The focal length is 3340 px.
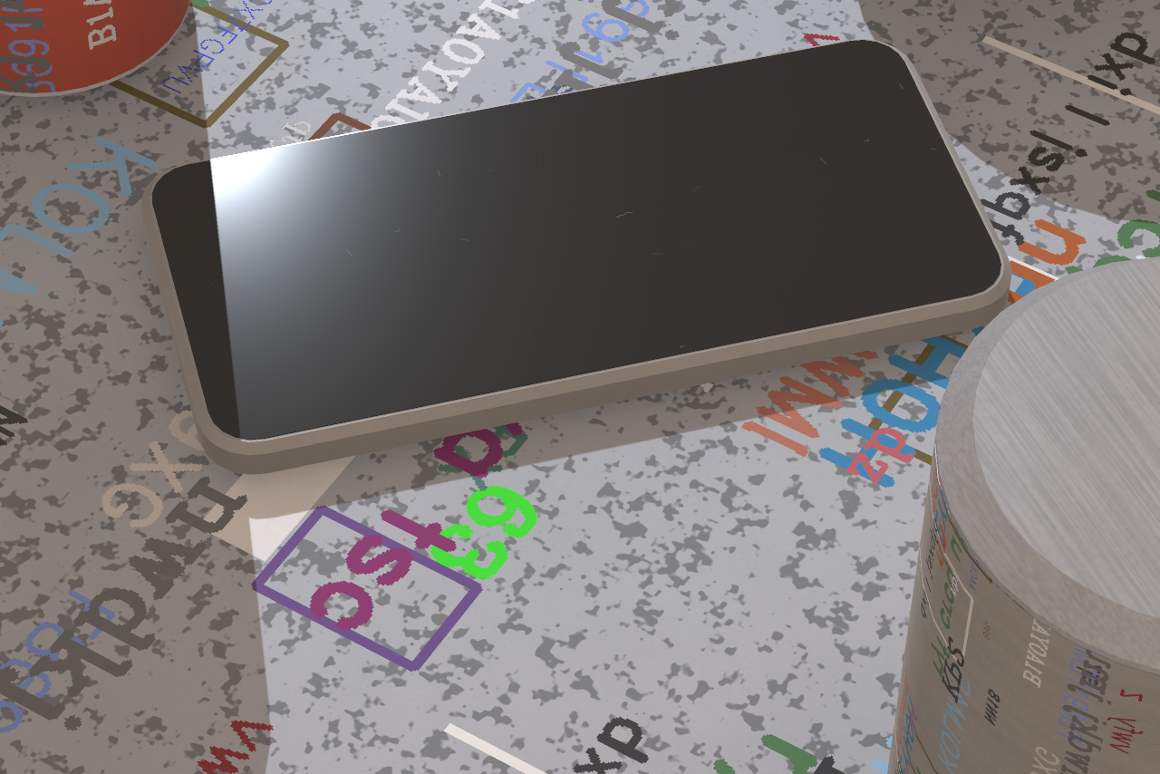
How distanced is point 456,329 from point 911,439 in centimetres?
7.8

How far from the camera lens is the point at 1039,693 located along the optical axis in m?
0.396

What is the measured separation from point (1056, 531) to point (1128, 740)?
27 millimetres

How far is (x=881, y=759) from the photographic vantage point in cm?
51.5

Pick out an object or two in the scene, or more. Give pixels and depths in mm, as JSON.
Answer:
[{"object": "phone", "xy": [565, 254], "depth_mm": 573}]

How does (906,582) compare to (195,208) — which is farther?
(195,208)

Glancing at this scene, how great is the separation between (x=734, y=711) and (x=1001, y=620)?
0.434 ft

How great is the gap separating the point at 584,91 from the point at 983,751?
216 mm

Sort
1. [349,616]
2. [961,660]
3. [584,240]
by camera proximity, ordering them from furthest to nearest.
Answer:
[584,240] → [349,616] → [961,660]

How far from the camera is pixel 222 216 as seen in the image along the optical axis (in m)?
0.578

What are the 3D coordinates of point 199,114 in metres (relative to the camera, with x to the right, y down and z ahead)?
(-0.069, -0.049, 0.605)

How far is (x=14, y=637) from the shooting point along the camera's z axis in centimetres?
52.9

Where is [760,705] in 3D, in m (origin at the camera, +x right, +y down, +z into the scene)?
(0.028, 0.050, 0.522)

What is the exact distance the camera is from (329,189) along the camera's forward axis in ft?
1.909

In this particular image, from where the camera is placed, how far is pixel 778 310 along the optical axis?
565mm

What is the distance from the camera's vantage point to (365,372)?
0.555 meters

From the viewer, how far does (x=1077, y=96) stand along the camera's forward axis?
24.05 inches

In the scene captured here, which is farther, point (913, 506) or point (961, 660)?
point (913, 506)
